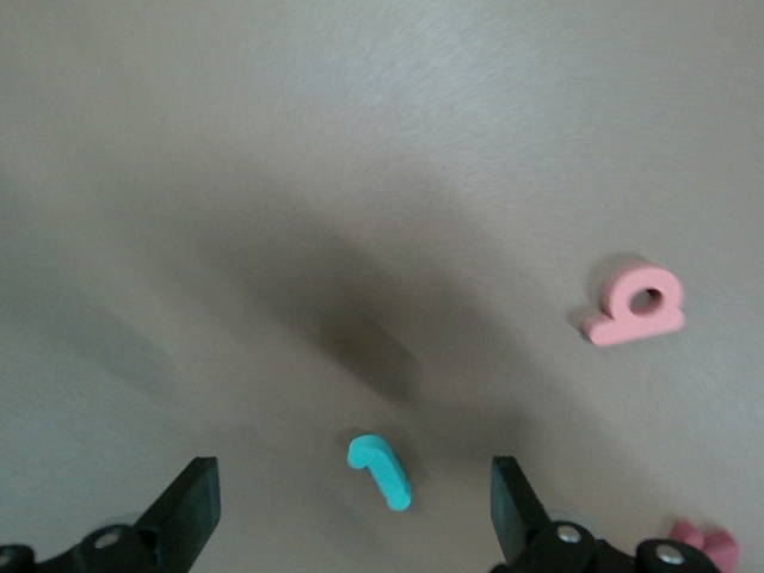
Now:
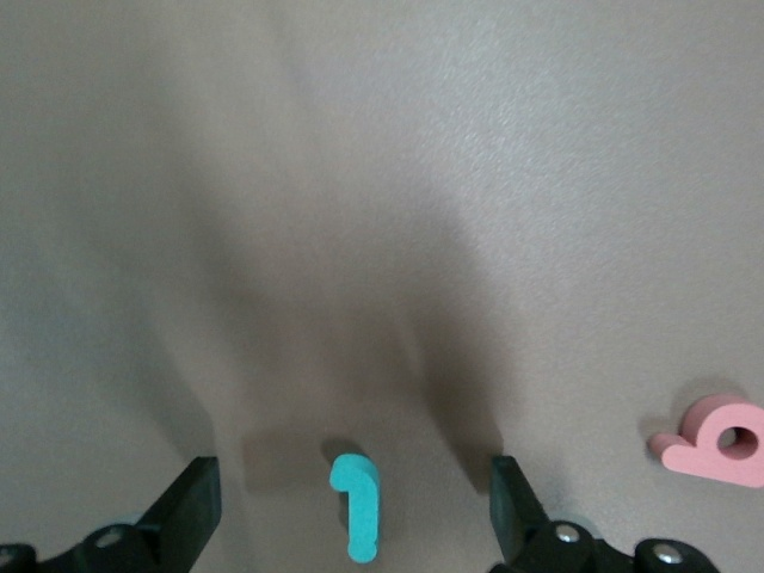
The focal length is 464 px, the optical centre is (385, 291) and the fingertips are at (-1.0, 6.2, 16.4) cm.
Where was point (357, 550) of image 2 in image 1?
[394, 502]
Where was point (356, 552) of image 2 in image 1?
[394, 503]
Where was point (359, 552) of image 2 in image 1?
[396, 502]
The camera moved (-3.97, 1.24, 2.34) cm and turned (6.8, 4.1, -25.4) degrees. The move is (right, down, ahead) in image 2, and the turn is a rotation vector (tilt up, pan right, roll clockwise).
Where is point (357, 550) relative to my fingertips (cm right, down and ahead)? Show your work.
Same point in image 1: (394, 502)
Lens distortion: small
With the camera's turn undone = (394, 502) rotated by (-6.8, -4.1, 25.4) degrees = (251, 547)
Disparity in x = 251 - 357 = -106 px
Pixels from centre = 251 - 385 = -134 px
Depth = (focal length · move right - pixels from centre · move ahead) / disparity = (464 · (-3.97) - (-134) · 2.34) / (-106) = (-1842.08 - (-313.56)) / (-106) = -1528.52 / (-106) = 14.4 cm
Right of the camera = (x - centre x) · depth / focal length = (357 - 385) · 14.4 / 464 = -0.9 cm
Down from the camera = (y - centre y) · depth / focal length = (550 - 291) · 14.4 / 464 = 8.0 cm
From the fingertips = (right, down, depth) - fingertips = (-0.9, 8.0, 14.4) - (-1.0, 6.2, 16.4) = (0.1, 1.8, -2.0) cm
Between the fingers? maybe
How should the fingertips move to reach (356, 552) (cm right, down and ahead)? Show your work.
Same point in image 1: (394, 503)
Lens distortion: small
With the camera's turn undone = (394, 503) rotated by (-6.8, -4.1, 25.4) degrees = (250, 548)
Disparity in x = 250 - 356 = -106 px
Pixels from centre = 250 - 385 = -135 px
Depth = (focal length · move right - pixels from centre · move ahead) / disparity = (464 · (-3.97) - (-135) · 2.34) / (-106) = (-1842.08 - (-315.9)) / (-106) = -1526.18 / (-106) = 14.4 cm
Right of the camera = (x - centre x) · depth / focal length = (356 - 385) · 14.4 / 464 = -0.9 cm
Down from the camera = (y - centre y) · depth / focal length = (552 - 291) · 14.4 / 464 = 8.1 cm
From the fingertips = (right, down, depth) - fingertips = (-0.9, 8.1, 14.4) - (-1.0, 6.2, 16.4) = (0.1, 1.9, -2.0) cm
Between the fingers? maybe
